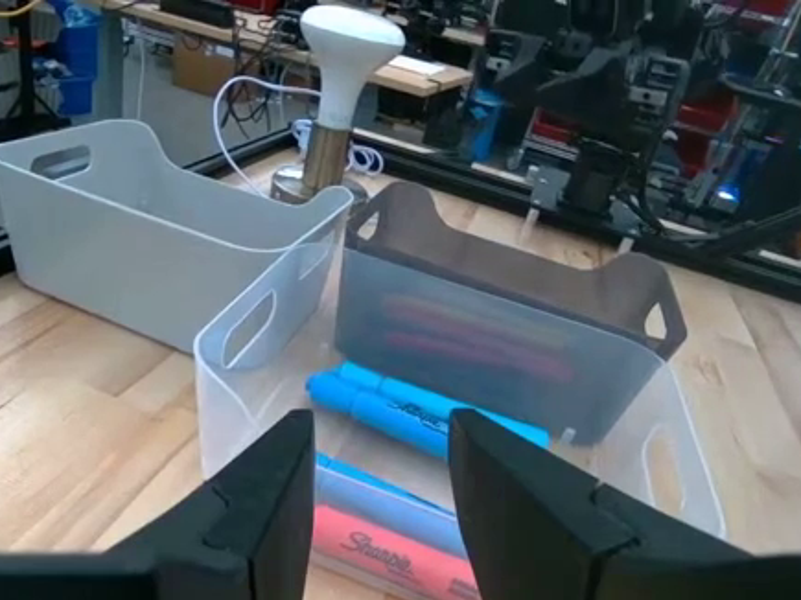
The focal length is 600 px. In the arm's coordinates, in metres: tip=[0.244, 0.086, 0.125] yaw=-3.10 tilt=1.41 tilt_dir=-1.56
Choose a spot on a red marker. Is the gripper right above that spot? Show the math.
Red marker: pixel (382, 542)
Spot straight below the gripper: below the picture
Offset right in the picture ≈ 0.032 m
Offset up in the picture ≈ 0.081 m
Picture right, in the arm's axes = (cos(yaw), sin(yaw)) = (cos(-3.10), sin(-3.10)) = (-0.999, -0.042)
Picture up, in the arm's axes = (-sin(yaw), cos(yaw)) = (0.042, -0.999)
Move = offset right * picture right + offset up * picture up = 0.032 * (-0.999, -0.042) + 0.081 * (0.042, -0.999) = (-0.029, -0.082) m
New position = tip + move = (0.244, 0.086) + (-0.029, -0.082) = (0.215, 0.004) m
Length of the move = sqrt((-0.029)^2 + (-0.082)^2) = 0.087 m
Lined up (within 0.02 m)? 0.087 >= 0.02, so no
